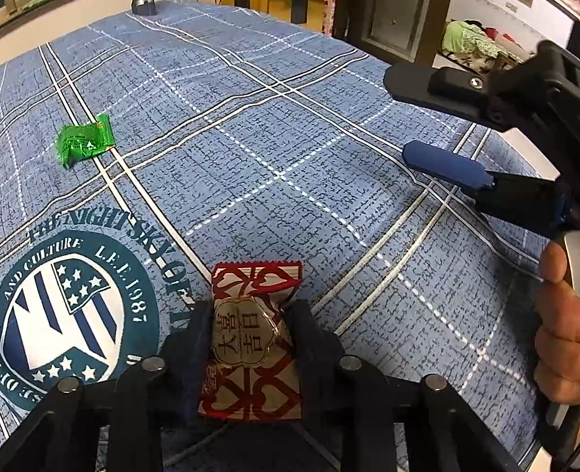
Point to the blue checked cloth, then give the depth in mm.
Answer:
(265, 150), 185 mm

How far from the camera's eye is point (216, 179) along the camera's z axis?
0.170 metres

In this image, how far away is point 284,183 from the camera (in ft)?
0.562

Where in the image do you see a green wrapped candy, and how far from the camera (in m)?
[85,144], 0.167 m

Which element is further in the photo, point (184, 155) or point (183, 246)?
point (184, 155)

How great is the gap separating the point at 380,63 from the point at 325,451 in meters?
0.346

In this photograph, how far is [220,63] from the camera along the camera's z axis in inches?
9.61

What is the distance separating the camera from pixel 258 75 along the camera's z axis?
239mm

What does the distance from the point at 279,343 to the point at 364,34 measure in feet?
8.450

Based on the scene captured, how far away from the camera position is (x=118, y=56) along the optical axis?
0.216 metres

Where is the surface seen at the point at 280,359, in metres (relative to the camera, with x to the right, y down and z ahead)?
(-0.002, 0.044, 0.098)

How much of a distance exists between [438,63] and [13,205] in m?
3.076

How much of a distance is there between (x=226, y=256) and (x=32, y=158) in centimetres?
20.0

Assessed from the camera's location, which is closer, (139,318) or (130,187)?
(139,318)

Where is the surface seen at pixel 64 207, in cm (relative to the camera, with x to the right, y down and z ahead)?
(-14.6, -1.8, 14.7)

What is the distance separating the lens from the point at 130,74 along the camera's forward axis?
8.24 inches

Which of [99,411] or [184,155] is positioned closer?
[99,411]

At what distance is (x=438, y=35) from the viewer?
1.537 m

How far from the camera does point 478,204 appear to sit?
0.550 feet
